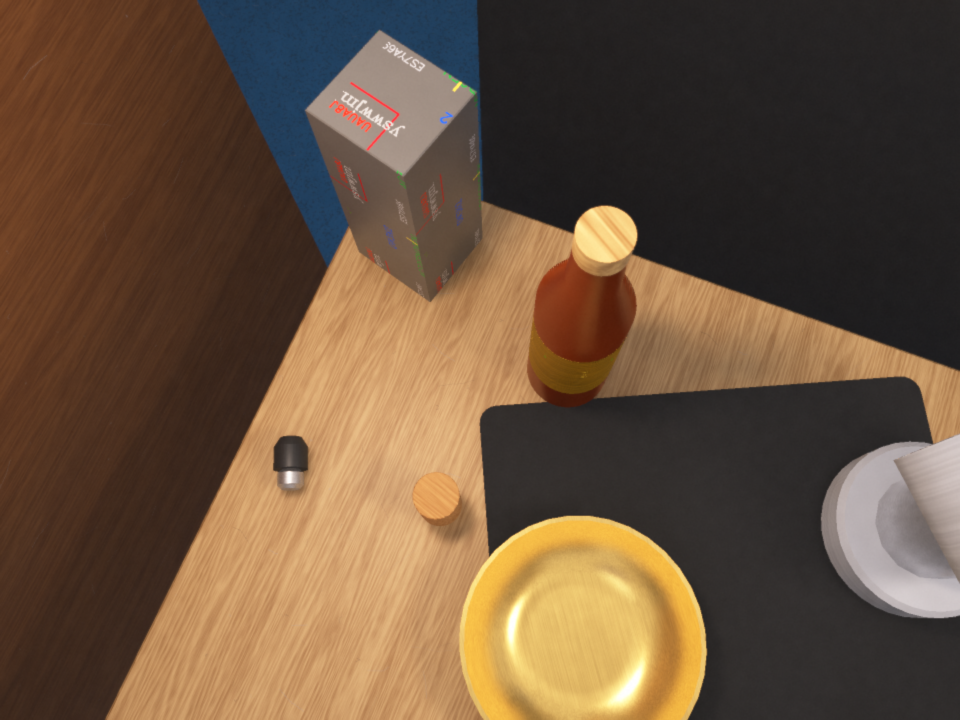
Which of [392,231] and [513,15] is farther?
[513,15]

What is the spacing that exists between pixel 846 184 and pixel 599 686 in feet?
1.893

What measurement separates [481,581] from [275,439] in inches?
7.39

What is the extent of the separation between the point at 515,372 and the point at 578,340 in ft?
0.505

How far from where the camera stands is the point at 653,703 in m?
0.536

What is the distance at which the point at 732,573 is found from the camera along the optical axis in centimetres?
57.4

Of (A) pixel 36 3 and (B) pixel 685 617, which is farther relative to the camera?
(B) pixel 685 617

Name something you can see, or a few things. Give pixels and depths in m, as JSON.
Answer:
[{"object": "bowl", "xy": [582, 627], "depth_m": 0.562}, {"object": "plug", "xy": [290, 462], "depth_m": 0.581}]

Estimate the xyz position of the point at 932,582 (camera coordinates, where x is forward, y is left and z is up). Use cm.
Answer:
(53.7, -29.5, -14.5)

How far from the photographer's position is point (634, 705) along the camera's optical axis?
0.541 meters

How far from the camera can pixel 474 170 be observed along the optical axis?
544 mm

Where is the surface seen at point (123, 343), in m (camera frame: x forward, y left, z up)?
(0.646, 0.279, 0.013)

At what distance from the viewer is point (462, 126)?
18.98 inches

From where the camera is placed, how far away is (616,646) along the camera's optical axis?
558 millimetres

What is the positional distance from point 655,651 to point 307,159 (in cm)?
139.1

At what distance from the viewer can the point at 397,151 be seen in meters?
0.458

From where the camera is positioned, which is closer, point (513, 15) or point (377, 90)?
point (377, 90)

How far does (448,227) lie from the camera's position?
56.9 cm
